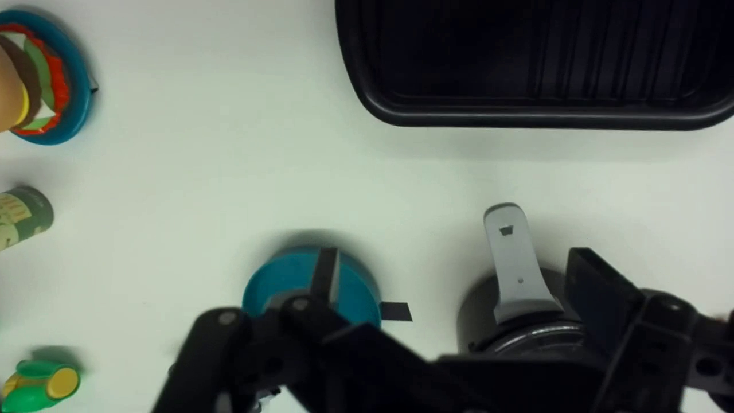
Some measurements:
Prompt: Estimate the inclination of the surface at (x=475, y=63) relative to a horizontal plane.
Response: 1 degree

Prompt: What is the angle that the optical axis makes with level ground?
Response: 69 degrees

